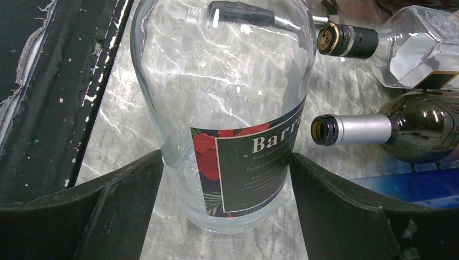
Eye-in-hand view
To line the gripper up with the black cap at x=338, y=35, it needs to move 100 mm right.
The along-axis distance from the fingertips to the black handle at x=236, y=12 works out to 30 mm.
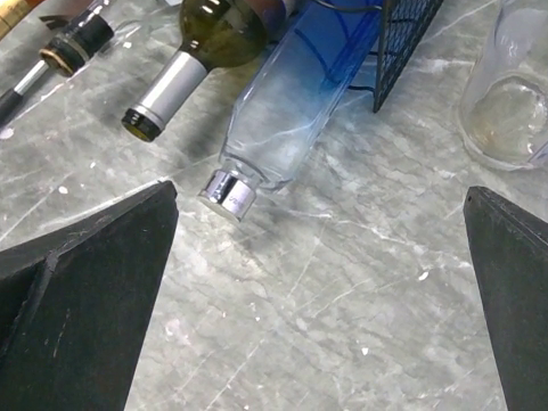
To line the gripper up with the wine bottle at x=242, y=1, it needs to move 68 mm left.
The along-axis distance from the fingertips to the wine bottle at x=242, y=1 works out to 241 mm.
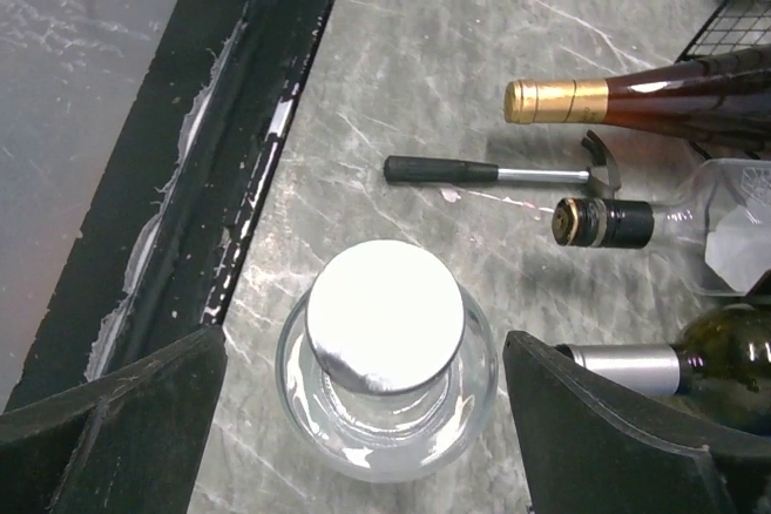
To line the gripper up with the black cap at x=611, y=223, it needs to move 137 mm right.
The along-axis distance from the fingertips to the black cap at x=611, y=223 works out to 130 mm.
